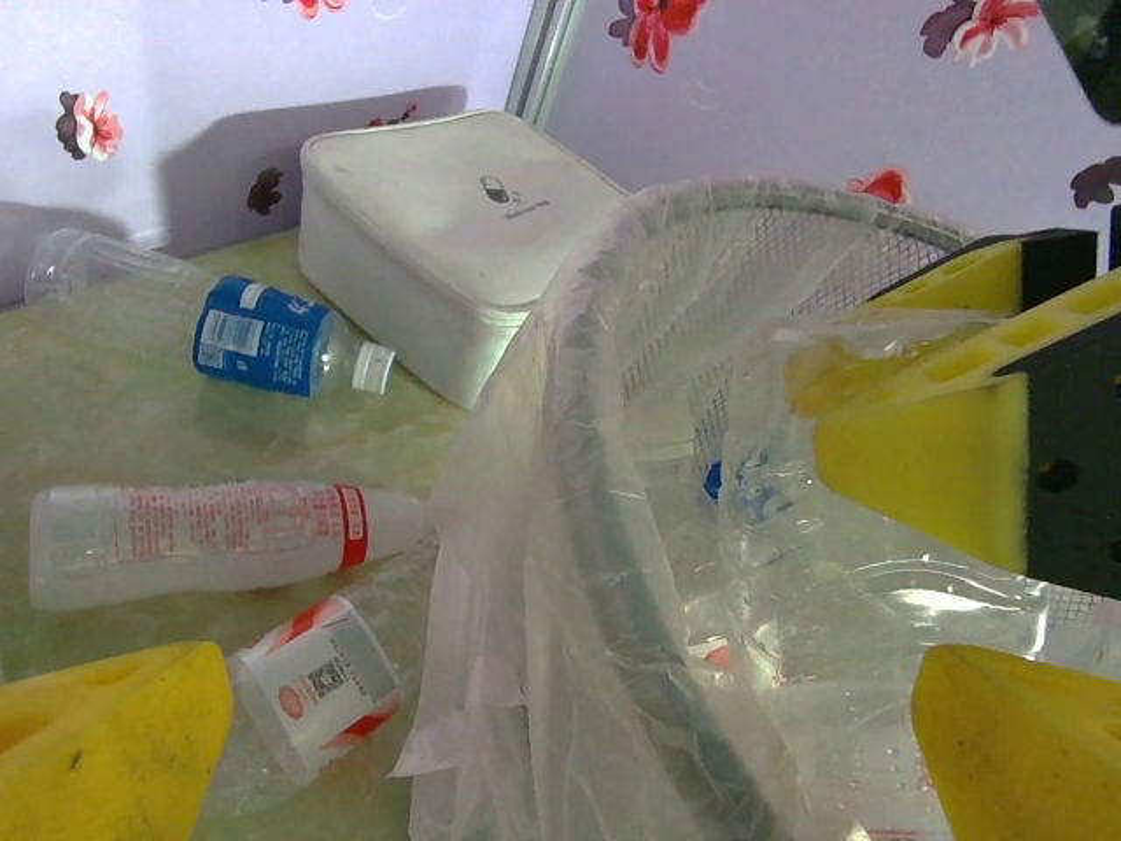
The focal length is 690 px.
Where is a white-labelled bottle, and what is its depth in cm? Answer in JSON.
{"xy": [107, 544], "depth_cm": 29.5}
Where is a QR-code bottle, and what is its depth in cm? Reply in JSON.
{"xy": [333, 673], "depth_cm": 28.6}
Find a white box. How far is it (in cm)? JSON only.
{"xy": [442, 223], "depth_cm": 48.5}
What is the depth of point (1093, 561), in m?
0.113
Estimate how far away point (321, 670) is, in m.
0.285
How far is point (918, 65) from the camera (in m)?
0.552
